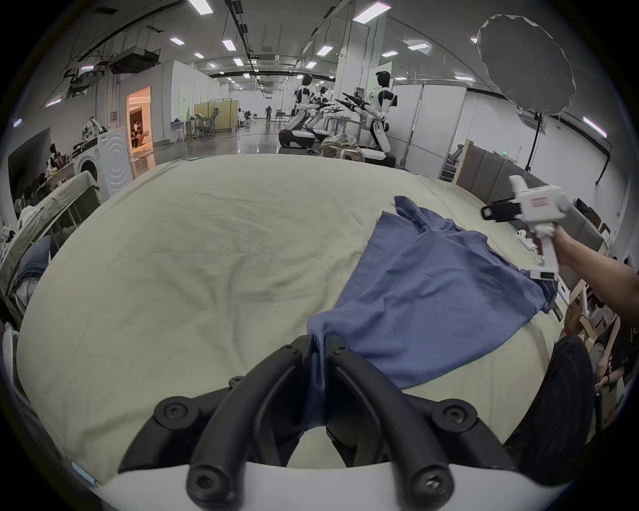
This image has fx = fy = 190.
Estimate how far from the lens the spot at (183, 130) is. 4309 millimeters
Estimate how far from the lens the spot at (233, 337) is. 174 millimeters
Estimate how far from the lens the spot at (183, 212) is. 343 millimeters
